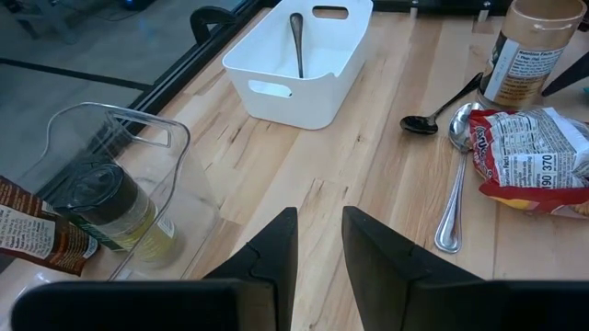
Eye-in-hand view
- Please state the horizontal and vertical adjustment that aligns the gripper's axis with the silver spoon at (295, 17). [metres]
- Left: 0.012 m, then up: 0.119 m.
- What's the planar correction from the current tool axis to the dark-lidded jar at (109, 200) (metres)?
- Left: 0.145 m, then down: 0.039 m.
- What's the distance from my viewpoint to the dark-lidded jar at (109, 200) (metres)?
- 0.212 m.
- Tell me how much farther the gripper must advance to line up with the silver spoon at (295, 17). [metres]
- 0.411 m.
